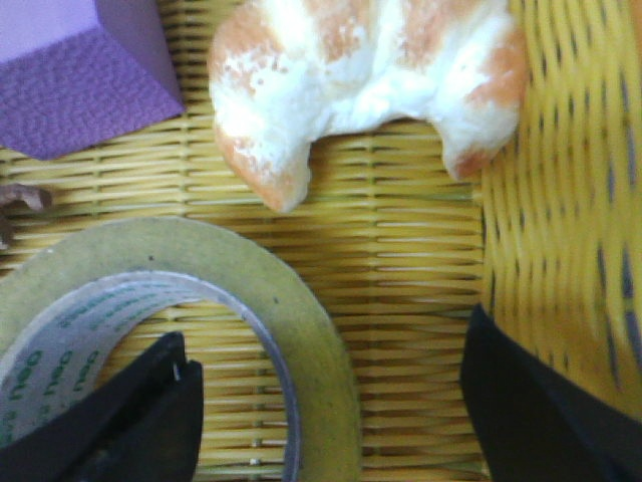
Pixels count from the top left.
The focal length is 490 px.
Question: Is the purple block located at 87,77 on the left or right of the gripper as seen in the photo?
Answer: left

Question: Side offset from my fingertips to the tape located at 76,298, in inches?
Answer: left by 2.7

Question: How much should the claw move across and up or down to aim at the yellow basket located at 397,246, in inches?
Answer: right by 1.0, then up by 0.2

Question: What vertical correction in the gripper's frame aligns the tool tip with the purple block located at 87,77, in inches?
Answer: up by 2.4

